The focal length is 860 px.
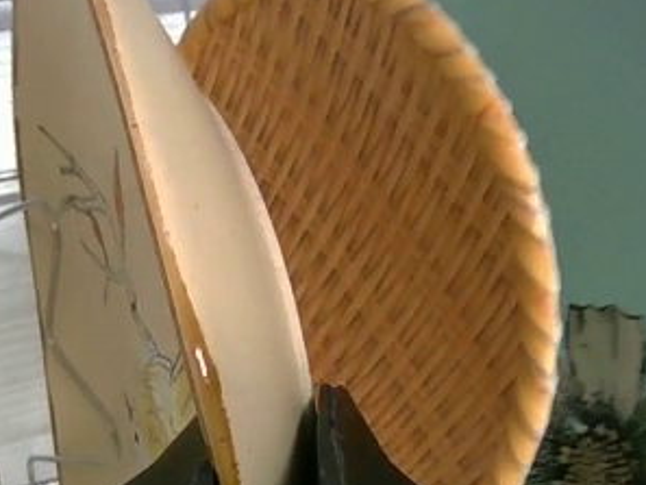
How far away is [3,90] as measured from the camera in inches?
12.69

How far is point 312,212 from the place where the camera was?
9.98 inches

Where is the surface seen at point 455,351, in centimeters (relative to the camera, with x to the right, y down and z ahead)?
(3.2, 2.7, 20.9)

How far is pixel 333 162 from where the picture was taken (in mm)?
242

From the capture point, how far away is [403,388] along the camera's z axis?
0.750ft

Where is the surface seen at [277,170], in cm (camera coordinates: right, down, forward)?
(-1.4, -2.1, 26.3)

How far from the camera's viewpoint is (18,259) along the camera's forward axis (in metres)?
0.320

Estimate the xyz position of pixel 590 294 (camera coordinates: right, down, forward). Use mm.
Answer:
(78, 15, 251)

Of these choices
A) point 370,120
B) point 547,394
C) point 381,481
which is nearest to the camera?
point 381,481

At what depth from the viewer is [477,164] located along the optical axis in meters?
0.193

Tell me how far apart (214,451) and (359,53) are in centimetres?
13.6

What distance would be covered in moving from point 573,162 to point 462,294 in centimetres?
6.1

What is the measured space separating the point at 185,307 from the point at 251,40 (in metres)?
0.154

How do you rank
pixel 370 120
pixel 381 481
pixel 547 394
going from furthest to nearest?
pixel 370 120
pixel 547 394
pixel 381 481

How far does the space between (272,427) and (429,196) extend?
102 mm

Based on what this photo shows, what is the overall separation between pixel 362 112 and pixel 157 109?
0.100 metres

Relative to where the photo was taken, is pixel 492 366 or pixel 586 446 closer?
pixel 492 366

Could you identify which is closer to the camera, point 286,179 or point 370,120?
point 370,120

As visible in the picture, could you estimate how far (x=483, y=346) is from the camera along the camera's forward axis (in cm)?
20.0

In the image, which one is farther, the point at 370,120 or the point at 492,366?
the point at 370,120

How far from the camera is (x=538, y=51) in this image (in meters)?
0.241

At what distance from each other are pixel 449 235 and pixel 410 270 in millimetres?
20

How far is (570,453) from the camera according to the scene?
26.4 cm
